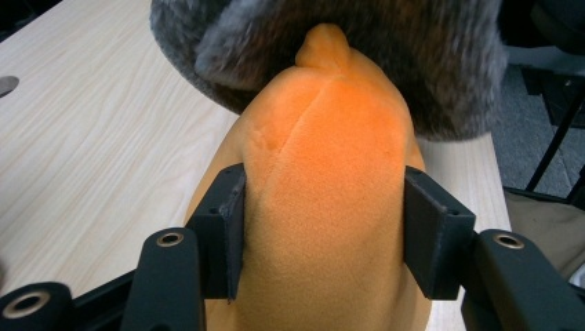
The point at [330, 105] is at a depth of 3.5 inches.
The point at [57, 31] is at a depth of 16.4 inches.
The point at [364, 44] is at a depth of 4.8 inches.
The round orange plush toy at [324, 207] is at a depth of 3.2 inches.
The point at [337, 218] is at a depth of 3.1 inches.
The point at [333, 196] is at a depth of 3.2 inches.
